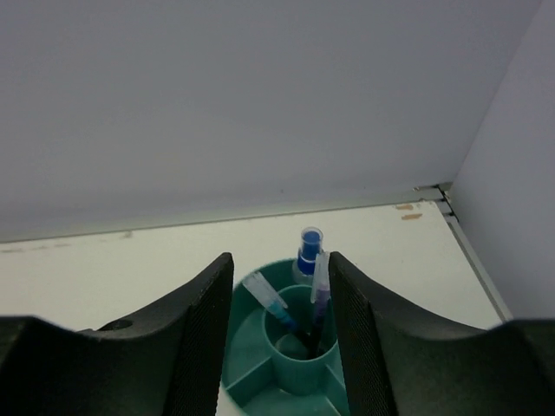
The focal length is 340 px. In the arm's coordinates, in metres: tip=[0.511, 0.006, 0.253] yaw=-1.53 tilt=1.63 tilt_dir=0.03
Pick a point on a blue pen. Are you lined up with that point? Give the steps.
Blue pen: at (321, 295)
Where the gripper would land if lowered straight down: (287, 364)
Error right in the image ≈ 0.027 m
Error up in the image ≈ 0.043 m
Image right, in the arm's axes = (cos(yaw), sin(yaw)) = (cos(-1.53), sin(-1.53)) = (0.041, -0.999)
Image up, in the arm's axes = (-sin(yaw), cos(yaw)) = (0.999, 0.041)
Move = error right × image right + error up × image up = 0.027 × (0.041, -0.999) + 0.043 × (0.999, 0.041) = (0.044, -0.025) m
Goal = tip + move = (0.511, 0.006) + (0.044, -0.025) = (0.555, -0.019) m
Length of the move = √(0.044² + (-0.025)²) = 0.051 m
Lined up (within 0.02 m)? 0.051 ≥ 0.02, so no
